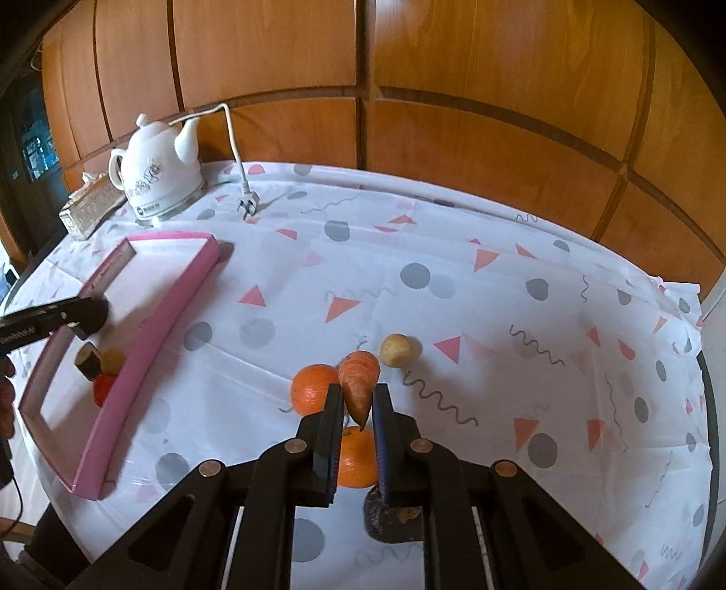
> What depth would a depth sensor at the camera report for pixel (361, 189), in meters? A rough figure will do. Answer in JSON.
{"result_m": 0.38}
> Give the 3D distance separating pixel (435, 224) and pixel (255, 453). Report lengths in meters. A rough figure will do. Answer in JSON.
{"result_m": 0.32}
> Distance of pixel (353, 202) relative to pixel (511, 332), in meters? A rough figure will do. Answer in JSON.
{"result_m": 0.26}
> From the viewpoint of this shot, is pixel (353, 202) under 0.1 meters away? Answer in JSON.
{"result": false}
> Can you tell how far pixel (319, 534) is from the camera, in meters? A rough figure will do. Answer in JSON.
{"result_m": 0.14}
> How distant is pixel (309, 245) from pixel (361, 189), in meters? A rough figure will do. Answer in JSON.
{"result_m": 0.15}
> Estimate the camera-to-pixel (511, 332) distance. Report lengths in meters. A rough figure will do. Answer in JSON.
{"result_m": 0.24}
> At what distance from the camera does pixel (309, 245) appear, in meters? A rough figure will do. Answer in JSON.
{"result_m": 0.30}
